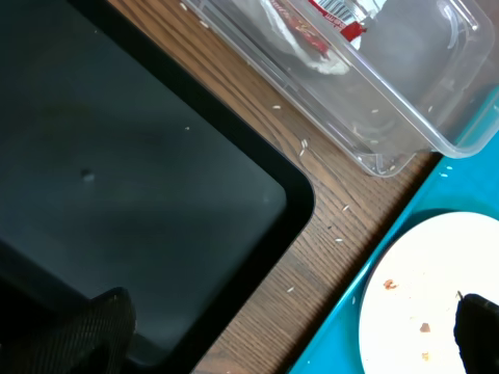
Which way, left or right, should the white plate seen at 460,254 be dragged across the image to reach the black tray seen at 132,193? left
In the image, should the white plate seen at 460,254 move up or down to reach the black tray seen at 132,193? up
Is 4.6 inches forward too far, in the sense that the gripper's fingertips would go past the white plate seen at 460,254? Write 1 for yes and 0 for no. 0
